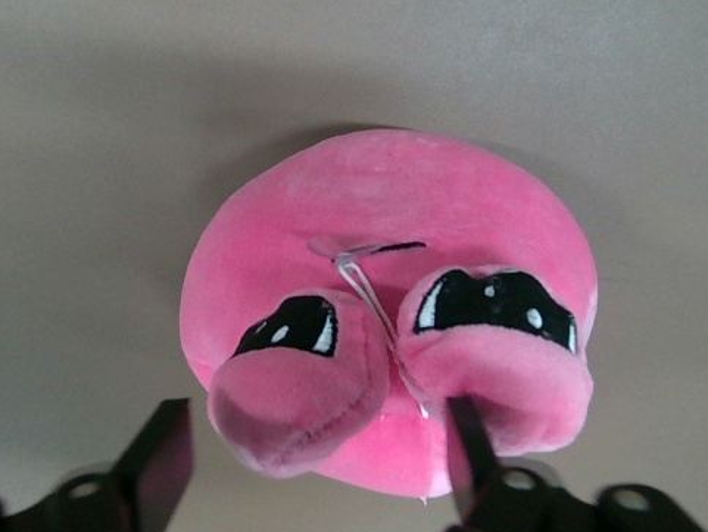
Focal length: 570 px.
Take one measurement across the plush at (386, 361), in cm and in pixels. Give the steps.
Physical size: about 14.5 cm
Edges: (381, 491), (395, 130)
Size in pixels = sqrt((395 - 381)^2 + (491 - 130)^2) = 361 px
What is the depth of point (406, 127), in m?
0.310
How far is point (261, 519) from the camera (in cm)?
38.7
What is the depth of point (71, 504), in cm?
10.5
